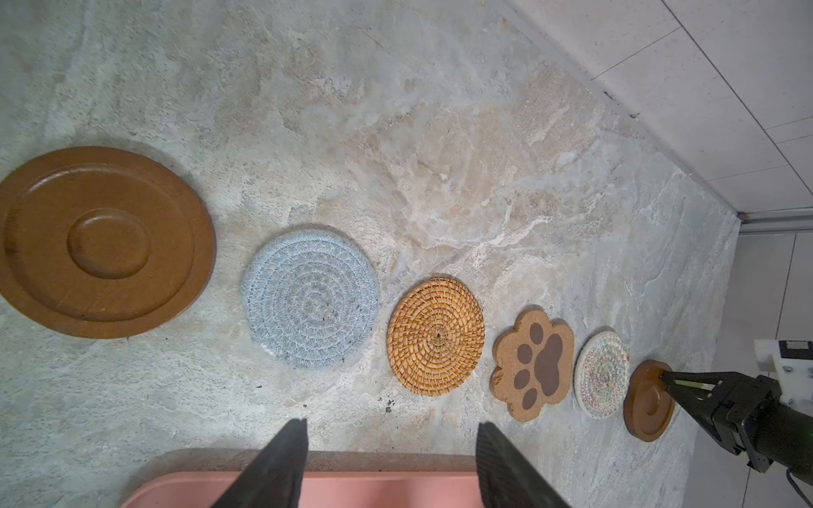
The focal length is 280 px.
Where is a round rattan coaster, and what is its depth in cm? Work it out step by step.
Pixel: (436, 335)
Edge pixels: (435, 277), (435, 395)
Size in the image = 395 - 277 = 118 px
Real size ≈ 10.5 cm
Distance = focal length · real size / size in the image = 280 · 10.5 / 118 = 24.9 cm
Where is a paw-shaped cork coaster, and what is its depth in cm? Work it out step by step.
Pixel: (532, 374)
Edge pixels: (527, 421), (537, 310)
Size in the image = √((537 - 527)² + (421 - 310)²) = 111 px
Real size ≈ 11.7 cm
Distance = focal length · real size / size in the image = 280 · 11.7 / 111 = 29.5 cm
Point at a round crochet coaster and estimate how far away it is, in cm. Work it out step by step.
Pixel: (309, 281)
Edge pixels: (294, 231), (329, 365)
Size in the image = √((329 - 294)² + (365 - 231)²) = 138 px
Real size ≈ 10.3 cm
Distance = focal length · real size / size in the image = 280 · 10.3 / 138 = 20.9 cm
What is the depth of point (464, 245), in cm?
28.2
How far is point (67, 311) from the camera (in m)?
0.168
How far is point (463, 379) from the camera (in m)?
0.282
